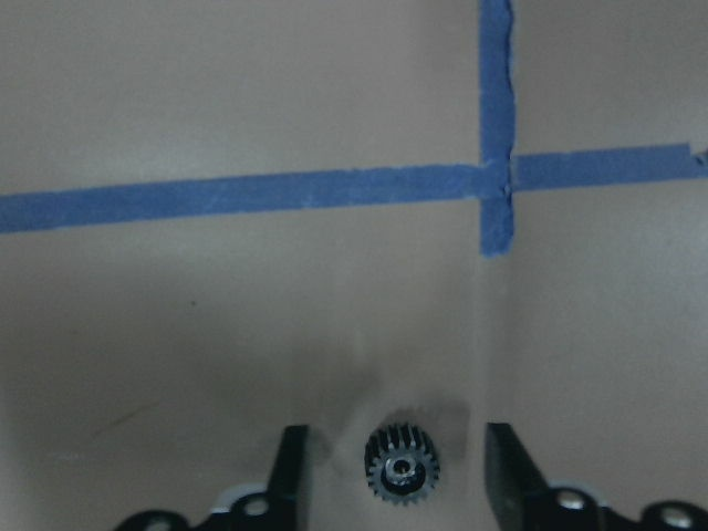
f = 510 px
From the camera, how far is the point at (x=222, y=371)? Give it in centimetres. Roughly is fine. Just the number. 15
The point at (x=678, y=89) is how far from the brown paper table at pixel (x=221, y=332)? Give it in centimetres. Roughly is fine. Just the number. 14
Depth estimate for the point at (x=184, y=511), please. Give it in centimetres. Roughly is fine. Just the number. 16
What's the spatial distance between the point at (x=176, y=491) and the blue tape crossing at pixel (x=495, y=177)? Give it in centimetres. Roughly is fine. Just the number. 14
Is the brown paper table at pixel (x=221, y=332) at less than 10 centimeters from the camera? no
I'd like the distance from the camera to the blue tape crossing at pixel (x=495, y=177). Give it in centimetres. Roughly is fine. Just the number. 14
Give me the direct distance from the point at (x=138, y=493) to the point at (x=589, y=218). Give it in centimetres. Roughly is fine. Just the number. 16
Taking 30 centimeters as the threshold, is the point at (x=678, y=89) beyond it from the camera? no
